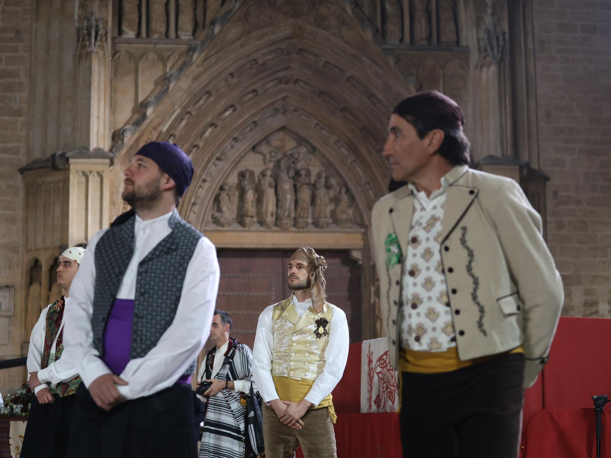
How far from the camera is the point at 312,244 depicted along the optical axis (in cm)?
1189

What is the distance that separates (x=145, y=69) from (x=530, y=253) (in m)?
9.30

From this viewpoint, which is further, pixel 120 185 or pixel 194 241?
pixel 120 185

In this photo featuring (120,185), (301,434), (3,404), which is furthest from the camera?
(120,185)

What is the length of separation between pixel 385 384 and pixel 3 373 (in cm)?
672

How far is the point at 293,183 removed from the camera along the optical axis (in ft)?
39.4

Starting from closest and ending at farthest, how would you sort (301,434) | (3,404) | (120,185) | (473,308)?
(473,308)
(301,434)
(3,404)
(120,185)

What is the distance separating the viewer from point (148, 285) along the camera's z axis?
255 centimetres

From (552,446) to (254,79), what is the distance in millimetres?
8047

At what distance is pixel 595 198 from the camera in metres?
11.7

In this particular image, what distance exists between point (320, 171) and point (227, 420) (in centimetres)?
702

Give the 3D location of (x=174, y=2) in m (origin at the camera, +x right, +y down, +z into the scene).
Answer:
(-1.83, -3.17, 11.13)

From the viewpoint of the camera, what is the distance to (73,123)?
10.4m

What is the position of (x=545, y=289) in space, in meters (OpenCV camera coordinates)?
(0.67, 0.17, 2.26)

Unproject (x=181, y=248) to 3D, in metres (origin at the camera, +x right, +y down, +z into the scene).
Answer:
(-0.41, 0.06, 2.63)

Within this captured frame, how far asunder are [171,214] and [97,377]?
620mm

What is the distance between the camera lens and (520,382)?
7.40 feet

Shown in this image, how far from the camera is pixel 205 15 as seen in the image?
36.7 feet

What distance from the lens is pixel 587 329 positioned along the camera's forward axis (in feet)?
16.1

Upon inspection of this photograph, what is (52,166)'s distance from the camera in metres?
10.3

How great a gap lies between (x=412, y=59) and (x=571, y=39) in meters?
2.65

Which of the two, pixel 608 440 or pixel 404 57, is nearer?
pixel 608 440
